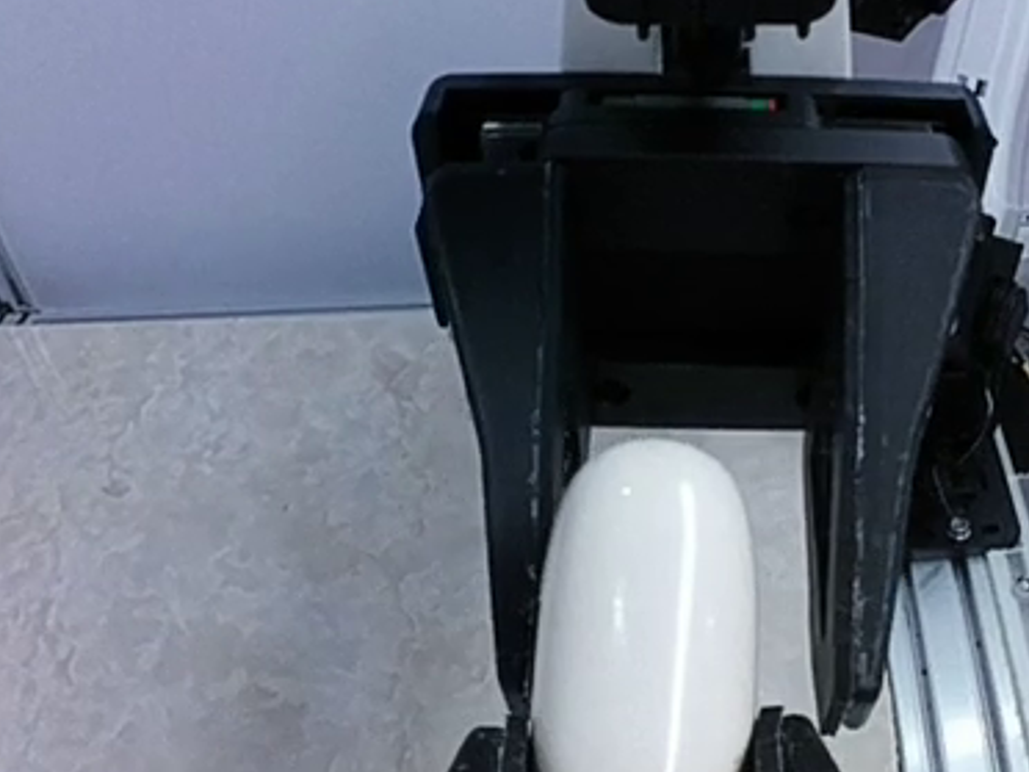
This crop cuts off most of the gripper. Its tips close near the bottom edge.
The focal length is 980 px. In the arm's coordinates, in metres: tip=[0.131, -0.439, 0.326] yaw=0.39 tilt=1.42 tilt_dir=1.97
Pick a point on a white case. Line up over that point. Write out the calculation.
White case: pixel (643, 693)
Going straight down, the gripper lands at: (634, 762)
Offset right in the picture ≈ 0.002 m
Offset up in the picture ≈ -0.002 m
Picture right, in the arm's axes = (cos(yaw), sin(yaw)) = (cos(0.39), sin(0.39)) = (0.925, 0.380)
Picture up, in the arm's axes = (-sin(yaw), cos(yaw)) = (-0.380, 0.925)
Move = offset right × picture right + offset up × picture up = 0.002 × (0.925, 0.380) + (-0.002) × (-0.380, 0.925) = (0.003, -0.001) m
Target = tip + move = (0.131, -0.439) + (0.003, -0.001) = (0.134, -0.440) m
Length of the move = √(0.003² + (-0.001)²) = 0.003 m
Lined up already (within 0.02 m)? 0.003 < 0.02, so yes
